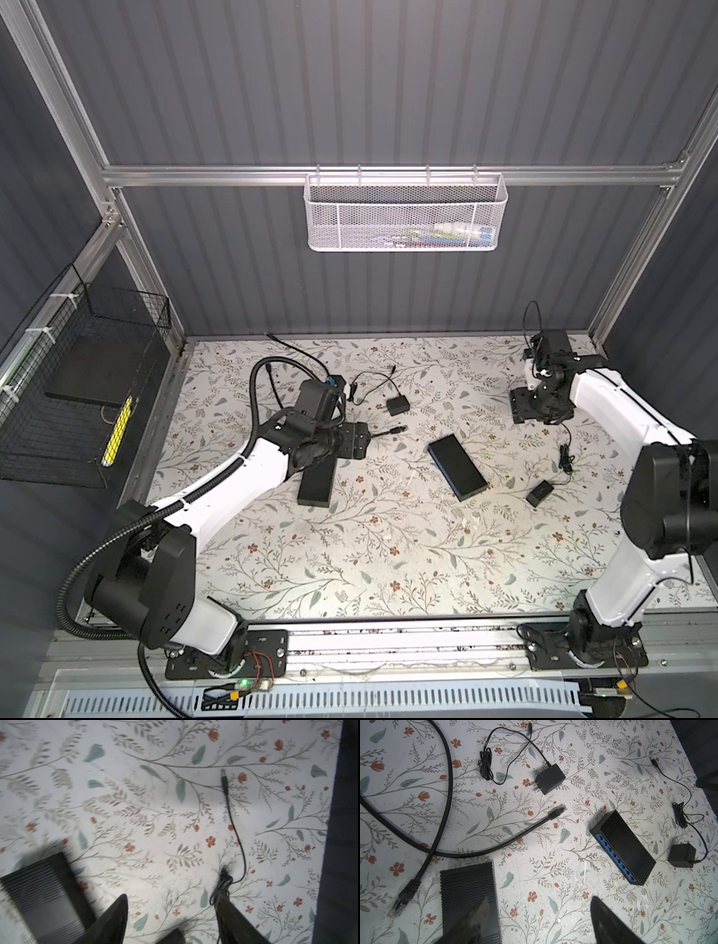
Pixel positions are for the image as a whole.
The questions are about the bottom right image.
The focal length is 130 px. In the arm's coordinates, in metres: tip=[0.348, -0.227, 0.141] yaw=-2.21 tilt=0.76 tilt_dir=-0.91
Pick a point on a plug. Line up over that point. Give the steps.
Plug: at (559, 810)
Where the gripper would land: (518, 884)
Error right in the image ≈ 0.076 m
Error up in the image ≈ 0.130 m
Image right, in the arm's axes = (cos(yaw), sin(yaw)) = (cos(-2.21), sin(-2.21)) = (-0.597, -0.803)
Image up, in the arm's axes = (-sin(yaw), cos(yaw)) = (0.803, -0.597)
Move = error right · image right + error up · image up = 0.076 · (-0.597, -0.803) + 0.130 · (0.803, -0.597) = (0.059, -0.139) m
New position = tip + move = (0.348, -0.227) + (0.059, -0.139) = (0.407, -0.366) m
Length of the move = √(0.059² + (-0.139)²) = 0.151 m
Lined up before the move (within 0.02 m)? 0.151 ≥ 0.02, so no
